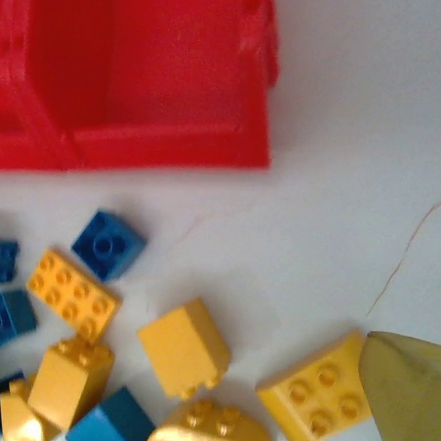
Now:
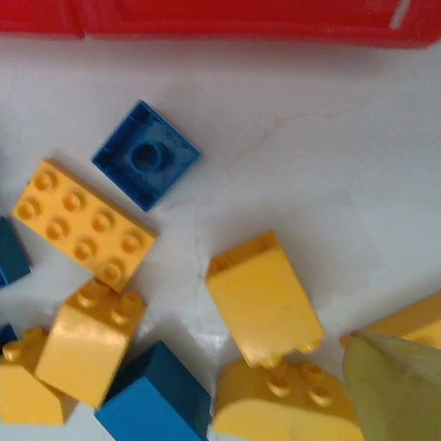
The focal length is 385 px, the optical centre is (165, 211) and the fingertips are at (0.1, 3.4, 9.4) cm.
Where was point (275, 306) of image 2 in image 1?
[183, 350]
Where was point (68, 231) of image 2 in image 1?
[59, 298]
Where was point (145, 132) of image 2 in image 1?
[103, 230]
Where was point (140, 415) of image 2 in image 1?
[94, 438]
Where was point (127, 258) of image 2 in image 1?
[96, 317]
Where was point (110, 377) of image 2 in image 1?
[76, 406]
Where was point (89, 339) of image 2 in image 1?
[63, 375]
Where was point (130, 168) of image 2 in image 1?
[94, 254]
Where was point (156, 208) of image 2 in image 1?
[117, 282]
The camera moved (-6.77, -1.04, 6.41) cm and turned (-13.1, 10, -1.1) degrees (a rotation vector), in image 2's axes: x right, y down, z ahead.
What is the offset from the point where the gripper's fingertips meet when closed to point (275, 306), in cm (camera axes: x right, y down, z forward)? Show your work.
Same point in image 1: (183, 350)
Lens distortion: small
Without the rotation = (183, 350) rotated by (13.1, -10, 1.1) degrees = (114, 257)
Shift in x = 114 - 275 = -161 px
Pixels from centre = 114 - 165 = -51 px
Depth = (focal length * move right - pixels from centre * move ahead) / shift = (385 * (-6.77) - (-51) * 6.41) / (-161) = (-2606.45 - (-326.91)) / (-161) = -2279.54 / (-161) = 14.2 cm
Right of the camera = (x - centre x) * depth / focal length = (275 - 165) * 14.2 / 385 = 4.1 cm
Down from the camera = (y - centre y) * depth / focal length = (306 - 211) * 14.2 / 385 = 3.5 cm
From the fingertips = (right, down, depth) - fingertips = (4.1, 3.5, 14.2) - (0.1, 3.4, 9.4) = (4.0, 0.1, 4.8) cm
Between the fingers? no
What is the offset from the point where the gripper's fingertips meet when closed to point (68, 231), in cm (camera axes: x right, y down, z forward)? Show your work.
Same point in image 1: (59, 298)
Lens distortion: small
Without the rotation = (59, 298) rotated by (13.1, -10, 1.1) degrees = (-15, 208)
Shift in x = -15 - 68 = -83 px
Pixels from centre = -15 - 165 = -180 px
Depth = (focal length * move right - pixels from centre * move ahead) / shift = (385 * (-6.77) - (-180) * 6.41) / (-83) = (-2606.45 - (-1153.8)) / (-83) = -1452.65 / (-83) = 17.5 cm
Right of the camera = (x - centre x) * depth / focal length = (68 - 165) * 17.5 / 385 = -4.4 cm
Down from the camera = (y - centre y) * depth / focal length = (231 - 211) * 17.5 / 385 = 0.9 cm
From the fingertips = (right, down, depth) - fingertips = (-4.4, 0.9, 17.5) - (0.1, 3.4, 9.4) = (-4.5, -2.5, 8.1) cm
Between the fingers? no
